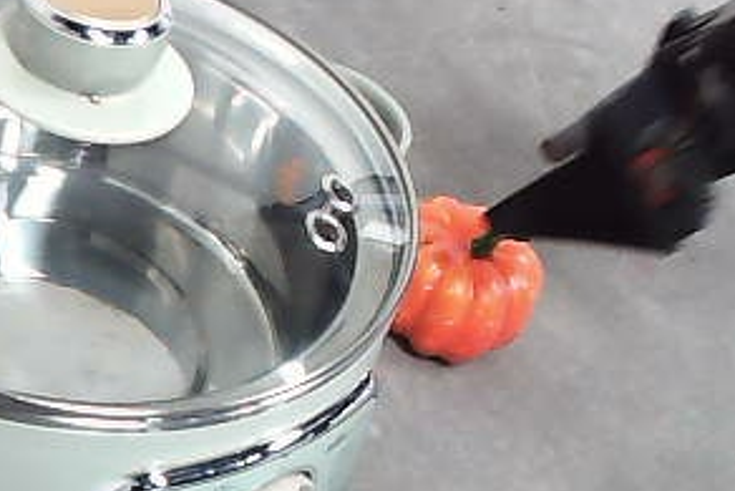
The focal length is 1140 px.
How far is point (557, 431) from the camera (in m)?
0.55
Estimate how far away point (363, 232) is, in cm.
40.2
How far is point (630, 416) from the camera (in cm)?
57.2
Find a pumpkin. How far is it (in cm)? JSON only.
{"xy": [471, 295], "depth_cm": 53.3}
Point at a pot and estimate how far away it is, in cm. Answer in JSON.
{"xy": [41, 240], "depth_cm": 50.7}
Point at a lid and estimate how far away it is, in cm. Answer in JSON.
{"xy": [41, 182], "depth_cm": 48.8}
